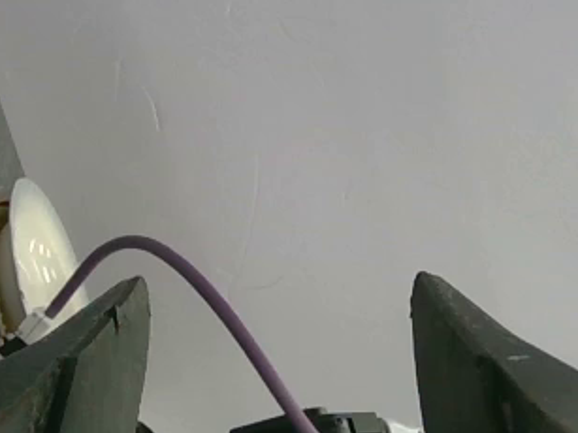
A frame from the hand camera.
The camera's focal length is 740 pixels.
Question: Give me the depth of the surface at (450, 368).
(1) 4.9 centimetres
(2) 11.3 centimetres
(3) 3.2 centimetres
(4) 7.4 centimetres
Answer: (2)

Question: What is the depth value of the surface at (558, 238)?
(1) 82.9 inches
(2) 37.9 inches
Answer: (2)

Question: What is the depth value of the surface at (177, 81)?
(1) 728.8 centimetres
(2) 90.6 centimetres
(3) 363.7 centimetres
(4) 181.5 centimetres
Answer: (2)

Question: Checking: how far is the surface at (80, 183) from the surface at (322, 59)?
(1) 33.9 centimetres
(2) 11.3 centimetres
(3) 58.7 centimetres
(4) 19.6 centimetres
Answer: (1)

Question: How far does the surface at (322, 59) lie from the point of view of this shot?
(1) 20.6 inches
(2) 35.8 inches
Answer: (2)

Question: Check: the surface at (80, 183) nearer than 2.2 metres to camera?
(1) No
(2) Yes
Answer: (2)

